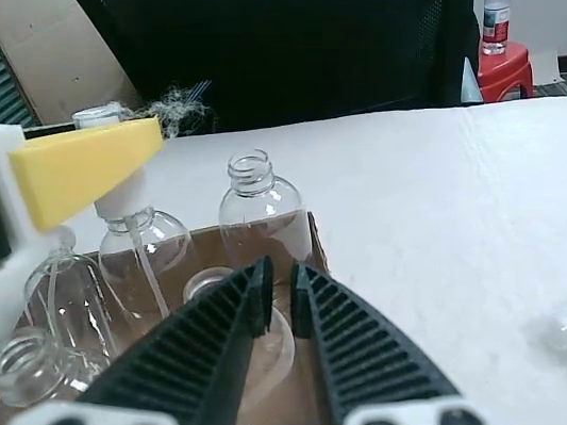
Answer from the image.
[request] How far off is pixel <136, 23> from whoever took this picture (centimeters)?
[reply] 61.0 cm
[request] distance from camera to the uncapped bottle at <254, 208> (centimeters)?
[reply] 22.0 cm
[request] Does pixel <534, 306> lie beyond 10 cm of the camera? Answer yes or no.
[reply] Yes
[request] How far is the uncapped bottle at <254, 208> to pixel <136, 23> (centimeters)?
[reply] 48.7 cm
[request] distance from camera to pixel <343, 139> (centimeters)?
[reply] 46.8 cm
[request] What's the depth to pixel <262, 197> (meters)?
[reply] 0.220 m
